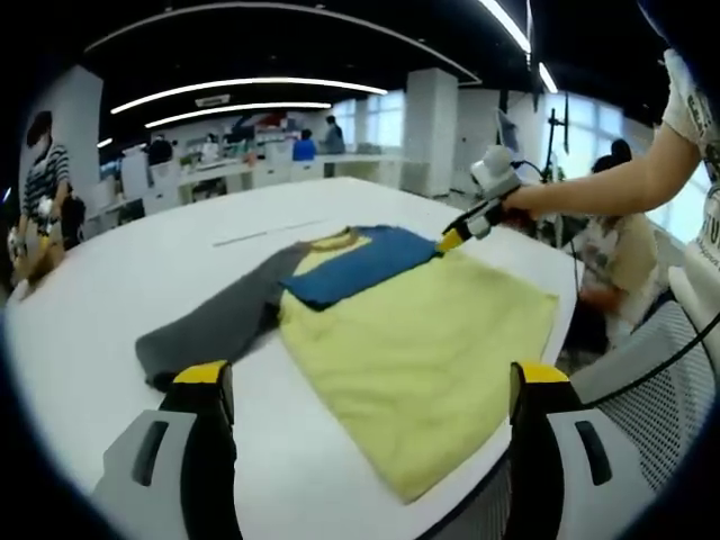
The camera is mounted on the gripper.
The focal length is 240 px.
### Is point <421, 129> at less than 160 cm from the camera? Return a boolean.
False

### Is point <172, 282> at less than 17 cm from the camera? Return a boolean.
False

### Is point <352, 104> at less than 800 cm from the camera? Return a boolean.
True

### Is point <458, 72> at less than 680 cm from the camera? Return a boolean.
True

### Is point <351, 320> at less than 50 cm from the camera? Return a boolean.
True

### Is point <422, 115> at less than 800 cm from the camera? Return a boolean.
True

